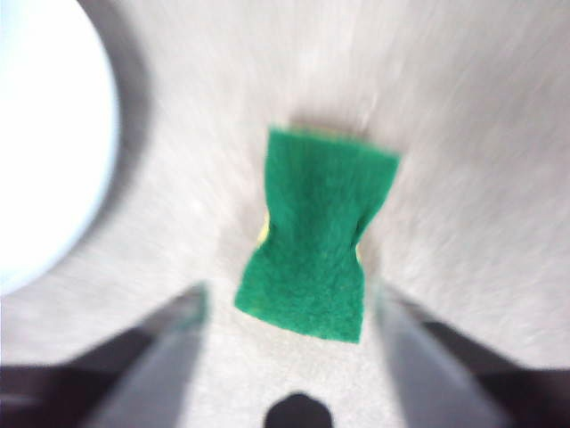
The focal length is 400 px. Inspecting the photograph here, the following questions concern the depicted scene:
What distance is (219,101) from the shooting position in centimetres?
24.0

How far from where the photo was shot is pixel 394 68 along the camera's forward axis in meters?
0.236

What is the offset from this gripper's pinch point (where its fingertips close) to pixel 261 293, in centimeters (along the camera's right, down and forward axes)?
(-1.6, 1.6, 7.3)

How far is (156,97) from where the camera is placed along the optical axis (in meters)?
0.242

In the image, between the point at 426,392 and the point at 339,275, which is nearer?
the point at 426,392

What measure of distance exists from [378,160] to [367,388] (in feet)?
0.444

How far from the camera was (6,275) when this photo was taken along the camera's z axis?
227 millimetres

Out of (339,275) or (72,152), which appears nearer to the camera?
(339,275)

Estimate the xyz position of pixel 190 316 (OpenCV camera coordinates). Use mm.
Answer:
(-27, 28, 108)

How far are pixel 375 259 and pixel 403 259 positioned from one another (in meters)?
0.017

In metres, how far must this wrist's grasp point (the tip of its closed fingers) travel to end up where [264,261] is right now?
0.078

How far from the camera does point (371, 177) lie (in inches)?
7.99

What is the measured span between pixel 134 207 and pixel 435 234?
18.0cm

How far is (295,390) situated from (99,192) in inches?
6.33

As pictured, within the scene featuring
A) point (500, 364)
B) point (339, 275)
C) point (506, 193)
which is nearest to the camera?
point (500, 364)

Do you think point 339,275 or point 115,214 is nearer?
point 339,275

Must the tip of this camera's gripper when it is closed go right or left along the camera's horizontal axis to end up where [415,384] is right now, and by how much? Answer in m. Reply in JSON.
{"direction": "right", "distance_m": 0.030}

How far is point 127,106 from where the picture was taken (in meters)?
0.242

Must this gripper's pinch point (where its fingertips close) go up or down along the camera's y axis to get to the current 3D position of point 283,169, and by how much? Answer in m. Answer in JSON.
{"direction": "up", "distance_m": 0.048}

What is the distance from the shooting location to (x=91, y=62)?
22.5 cm

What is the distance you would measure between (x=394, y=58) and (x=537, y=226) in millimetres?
128

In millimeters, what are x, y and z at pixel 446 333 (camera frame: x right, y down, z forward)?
(37, 29, 96)

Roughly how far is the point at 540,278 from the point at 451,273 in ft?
0.167

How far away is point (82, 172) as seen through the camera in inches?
9.31

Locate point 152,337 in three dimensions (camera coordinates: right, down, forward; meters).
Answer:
(-0.031, 0.028, 0.091)

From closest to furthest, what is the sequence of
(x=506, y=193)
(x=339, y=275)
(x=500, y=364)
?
(x=500, y=364) < (x=339, y=275) < (x=506, y=193)

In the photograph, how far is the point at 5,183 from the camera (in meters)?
0.240
